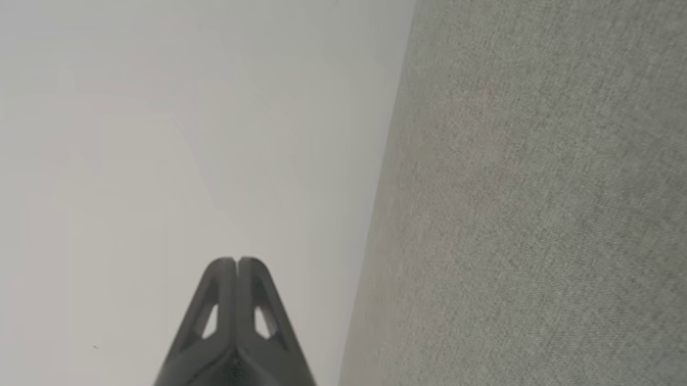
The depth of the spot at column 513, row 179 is 23 centimeters.
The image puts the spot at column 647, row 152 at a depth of 17 centimeters.
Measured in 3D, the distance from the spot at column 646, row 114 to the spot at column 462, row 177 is 11 centimeters.
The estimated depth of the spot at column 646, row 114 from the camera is 17 centimeters.
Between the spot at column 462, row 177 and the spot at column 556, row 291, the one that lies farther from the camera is the spot at column 462, row 177.
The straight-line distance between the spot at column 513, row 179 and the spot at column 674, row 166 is 7 centimeters.
